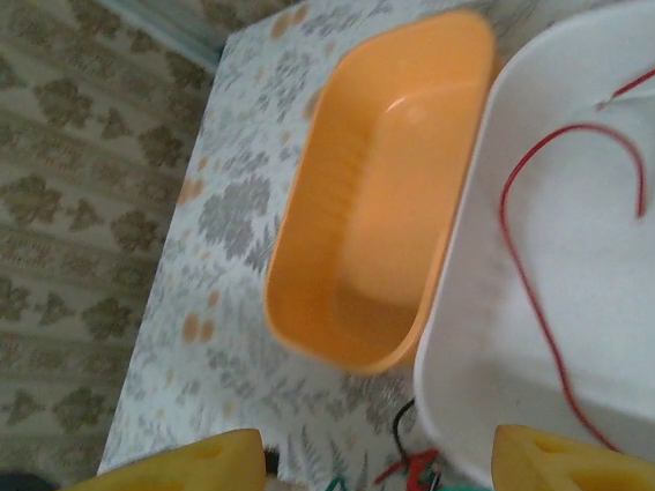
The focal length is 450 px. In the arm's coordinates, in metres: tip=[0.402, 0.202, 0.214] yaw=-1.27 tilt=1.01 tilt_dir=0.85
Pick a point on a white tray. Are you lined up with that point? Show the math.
White tray: pixel (640, 297)
Spot straight below the gripper: (615, 445)
Error right in the picture: about 0.027 m
Error up in the picture: about 0.074 m
Picture right, in the arm's axes = (cos(yaw), sin(yaw)) = (cos(-1.27), sin(-1.27)) = (0.296, -0.955)
Picture up, in the arm's axes = (-sin(yaw), cos(yaw)) = (0.955, 0.296)
Move = error right * picture right + error up * picture up = 0.027 * (0.296, -0.955) + 0.074 * (0.955, 0.296) = (0.079, -0.004) m
Target = tip + move = (0.402, 0.202) + (0.079, -0.004) = (0.481, 0.198) m
Length of the move = sqrt(0.079^2 + (-0.004)^2) = 0.079 m
Lined up (within 0.02 m)? 0.079 >= 0.02, so no
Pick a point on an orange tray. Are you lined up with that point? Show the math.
Orange tray: pixel (361, 248)
Spot straight below the gripper: (615, 445)
Error right in the picture: about -0.169 m
Error up in the picture: about 0.162 m
Picture right, in the arm's axes = (cos(yaw), sin(yaw)) = (cos(-1.27), sin(-1.27)) = (0.296, -0.955)
Picture up, in the arm's axes = (-sin(yaw), cos(yaw)) = (0.955, 0.296)
Move = error right * picture right + error up * picture up = -0.169 * (0.296, -0.955) + 0.162 * (0.955, 0.296) = (0.105, 0.209) m
Target = tip + move = (0.402, 0.202) + (0.105, 0.209) = (0.507, 0.411) m
Length of the move = sqrt(0.105^2 + 0.209^2) = 0.234 m
Lined up (within 0.02 m)? 0.234 >= 0.02, so no
